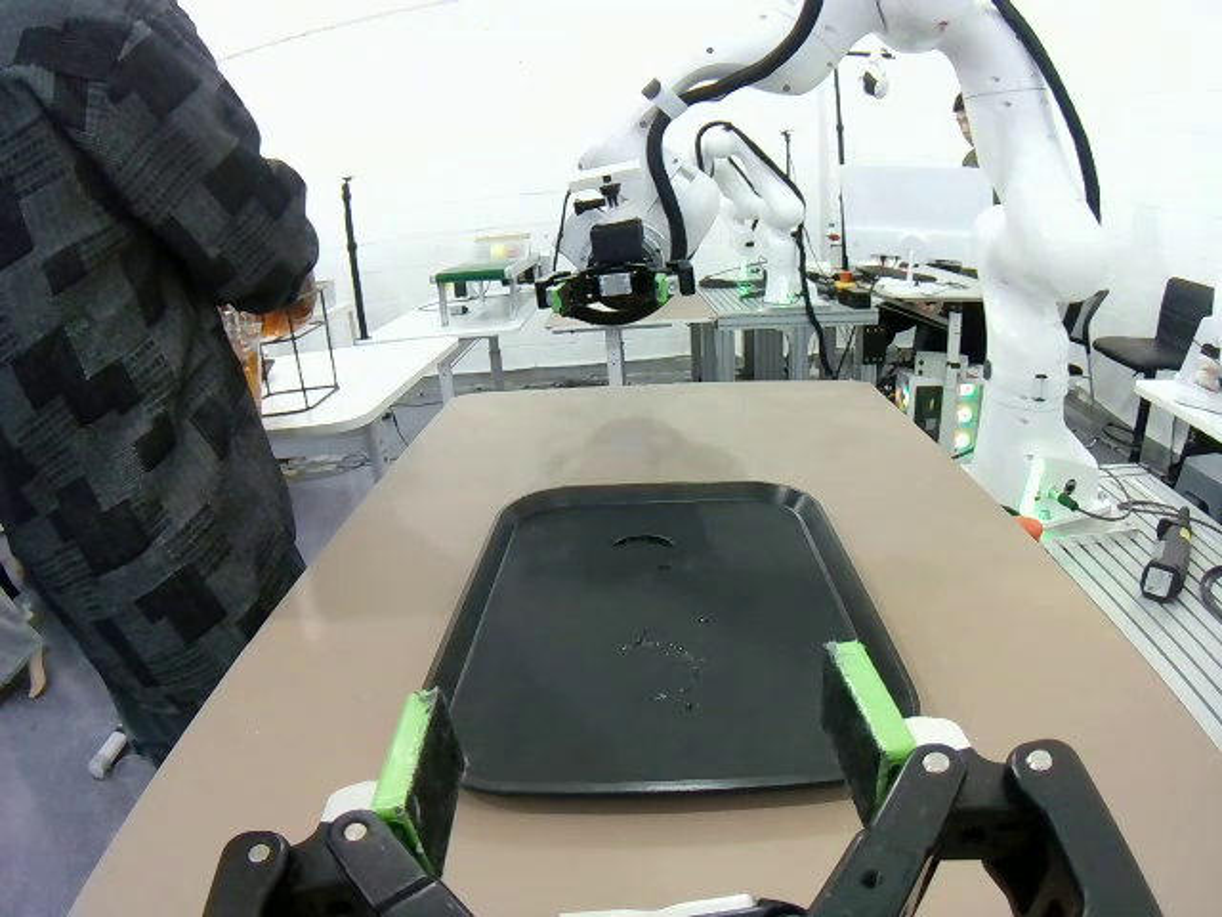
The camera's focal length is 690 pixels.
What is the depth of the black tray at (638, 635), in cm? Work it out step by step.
Actual size ≈ 26.7 cm
Edges: (442, 647), (883, 629)
Apparent size = sqrt((883 - 442)^2 + (647 - 629)^2) = 441 px
Distance = focal length * actual size / apparent size = 690 * 26.7 / 441 = 41.8 cm
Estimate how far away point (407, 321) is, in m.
2.575
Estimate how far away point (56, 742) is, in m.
1.336
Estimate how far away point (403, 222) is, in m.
3.401
